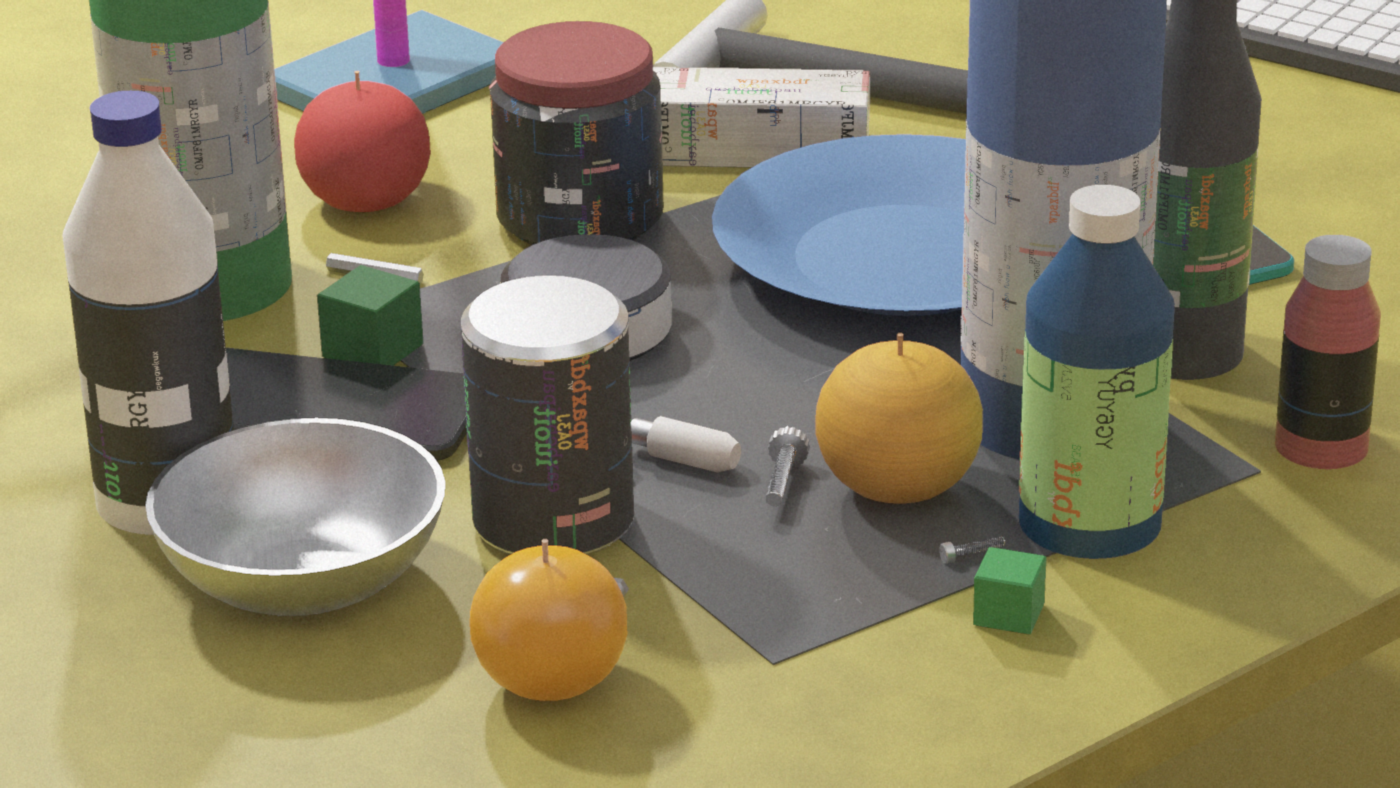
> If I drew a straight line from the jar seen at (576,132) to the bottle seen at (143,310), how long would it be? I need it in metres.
roughly 0.32 m
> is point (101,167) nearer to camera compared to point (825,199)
yep
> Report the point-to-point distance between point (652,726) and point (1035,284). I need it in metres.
roughly 0.26 m
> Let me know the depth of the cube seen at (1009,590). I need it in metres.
roughly 1.46 m
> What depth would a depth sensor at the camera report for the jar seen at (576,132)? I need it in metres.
roughly 1.75 m
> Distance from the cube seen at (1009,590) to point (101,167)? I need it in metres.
roughly 0.44 m
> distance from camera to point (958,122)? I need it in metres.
roughly 1.92 m
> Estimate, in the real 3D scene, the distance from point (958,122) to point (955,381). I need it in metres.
roughly 0.41 m
